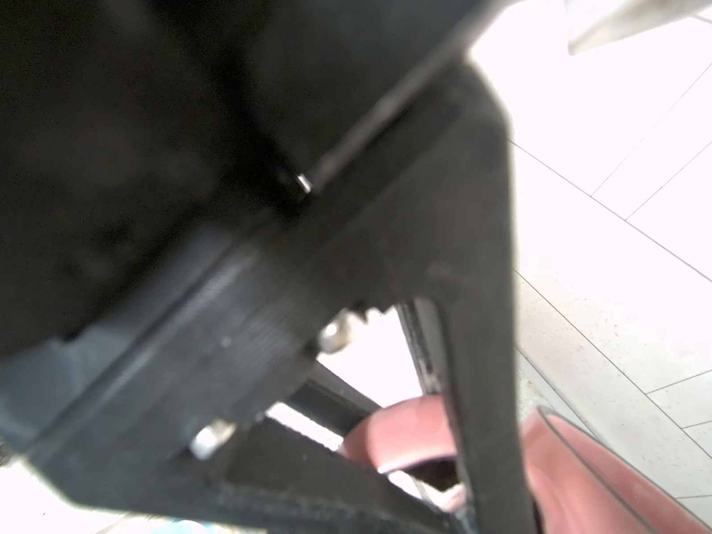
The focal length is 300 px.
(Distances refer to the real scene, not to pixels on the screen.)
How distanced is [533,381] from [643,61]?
332 millimetres

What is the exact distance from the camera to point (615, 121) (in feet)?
1.03

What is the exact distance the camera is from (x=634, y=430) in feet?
1.23

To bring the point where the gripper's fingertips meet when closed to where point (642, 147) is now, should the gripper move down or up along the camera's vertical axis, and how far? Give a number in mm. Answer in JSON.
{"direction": "up", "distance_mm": 155}

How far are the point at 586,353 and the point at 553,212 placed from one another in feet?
0.55

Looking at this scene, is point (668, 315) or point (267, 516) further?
point (668, 315)

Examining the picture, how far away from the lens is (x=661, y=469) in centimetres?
36.3

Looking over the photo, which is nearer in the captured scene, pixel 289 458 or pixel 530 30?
pixel 289 458

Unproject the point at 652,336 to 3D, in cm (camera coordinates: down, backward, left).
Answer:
(6.8, -33.8, -30.0)

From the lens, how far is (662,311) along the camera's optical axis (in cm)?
32.6

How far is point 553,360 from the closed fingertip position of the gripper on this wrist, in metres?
0.45

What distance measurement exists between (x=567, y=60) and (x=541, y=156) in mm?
83

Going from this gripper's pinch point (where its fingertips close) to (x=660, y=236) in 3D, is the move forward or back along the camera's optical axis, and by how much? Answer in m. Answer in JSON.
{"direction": "forward", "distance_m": 0.222}

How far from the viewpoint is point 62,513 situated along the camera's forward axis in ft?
0.81

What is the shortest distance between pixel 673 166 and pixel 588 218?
0.237 feet

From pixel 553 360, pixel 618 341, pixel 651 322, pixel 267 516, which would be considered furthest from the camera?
pixel 553 360

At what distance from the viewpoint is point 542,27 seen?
0.34 metres

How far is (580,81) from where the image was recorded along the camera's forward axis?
326mm

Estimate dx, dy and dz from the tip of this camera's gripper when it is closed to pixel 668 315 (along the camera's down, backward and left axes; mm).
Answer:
(-12, -233, -310)

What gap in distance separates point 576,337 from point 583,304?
0.144 ft

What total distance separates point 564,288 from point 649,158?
14.7 centimetres

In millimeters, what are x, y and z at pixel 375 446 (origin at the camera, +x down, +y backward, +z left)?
(35, -61, -4)

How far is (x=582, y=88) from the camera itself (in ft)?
1.07

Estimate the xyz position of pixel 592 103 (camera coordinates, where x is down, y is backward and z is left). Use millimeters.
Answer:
(-144, -324, -222)

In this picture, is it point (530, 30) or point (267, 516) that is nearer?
point (267, 516)

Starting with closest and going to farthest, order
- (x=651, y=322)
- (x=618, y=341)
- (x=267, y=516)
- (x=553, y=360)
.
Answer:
1. (x=267, y=516)
2. (x=651, y=322)
3. (x=618, y=341)
4. (x=553, y=360)

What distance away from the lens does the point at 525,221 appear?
0.41 metres
